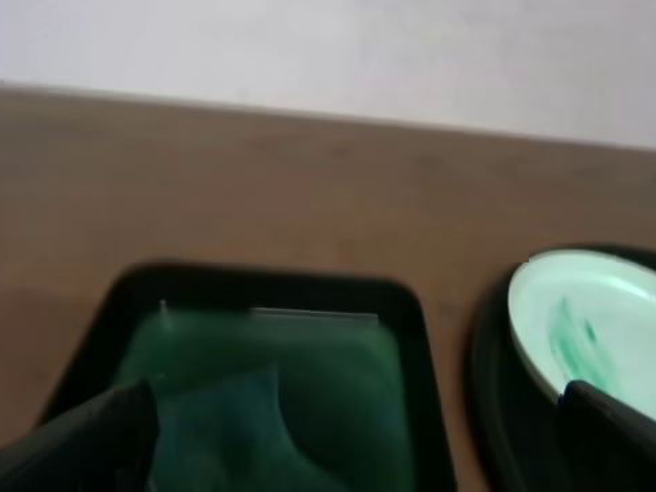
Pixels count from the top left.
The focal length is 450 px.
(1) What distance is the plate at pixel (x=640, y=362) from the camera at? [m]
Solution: About 0.298 meters.
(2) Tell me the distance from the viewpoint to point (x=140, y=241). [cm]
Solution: About 36.0 centimeters.
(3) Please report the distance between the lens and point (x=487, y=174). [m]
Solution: About 0.512 meters.
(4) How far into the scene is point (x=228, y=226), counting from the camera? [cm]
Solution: About 38.7 centimeters.
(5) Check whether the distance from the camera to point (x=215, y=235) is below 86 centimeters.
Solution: Yep.
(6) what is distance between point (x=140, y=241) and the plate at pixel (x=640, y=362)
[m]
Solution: About 0.385 meters.
